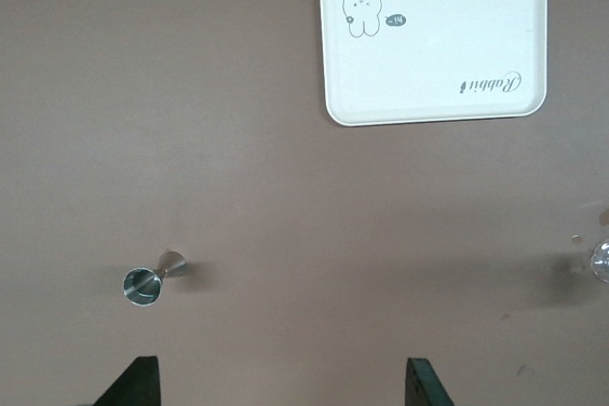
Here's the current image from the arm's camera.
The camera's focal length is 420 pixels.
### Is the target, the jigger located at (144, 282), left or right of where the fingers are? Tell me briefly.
Confirmed: left.

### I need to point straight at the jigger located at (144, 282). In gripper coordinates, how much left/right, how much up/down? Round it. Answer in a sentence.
Move the gripper 20 centimeters to the left and 4 centimeters down.

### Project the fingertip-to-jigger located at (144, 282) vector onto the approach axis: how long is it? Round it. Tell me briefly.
37 centimeters along the approach axis.

